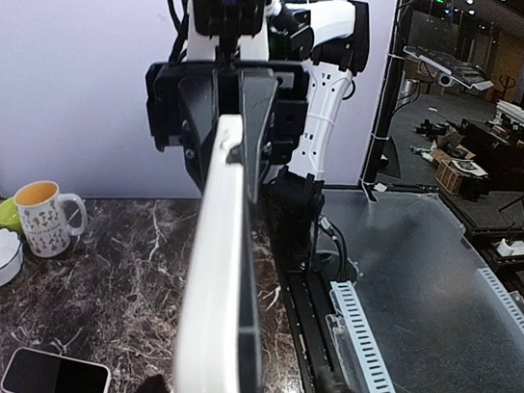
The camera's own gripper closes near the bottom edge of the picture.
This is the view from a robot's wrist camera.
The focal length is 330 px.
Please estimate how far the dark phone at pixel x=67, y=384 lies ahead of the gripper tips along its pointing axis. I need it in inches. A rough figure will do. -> Around 7 inches to go.
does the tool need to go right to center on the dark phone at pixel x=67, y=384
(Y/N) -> N.
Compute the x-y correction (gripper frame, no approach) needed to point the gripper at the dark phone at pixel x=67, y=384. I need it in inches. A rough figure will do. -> Go 9 inches to the left and 10 inches down.
